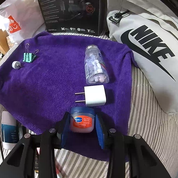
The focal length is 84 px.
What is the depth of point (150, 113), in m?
0.122
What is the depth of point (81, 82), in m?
0.150
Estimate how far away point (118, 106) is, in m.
0.109
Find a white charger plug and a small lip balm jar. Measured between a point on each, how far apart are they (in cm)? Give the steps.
White charger plug: pixel (94, 96), depth: about 11.1 cm
Small lip balm jar: pixel (81, 120), depth: about 10.6 cm
Gap in the image plane: about 3.5 cm
Depth gap = 11.1 - 10.6 = 0.5 cm
Total distance = sqrt(gap in the image plane^2 + depth gap^2) = sqrt(3.5^2 + 0.5^2) = 3.5 cm
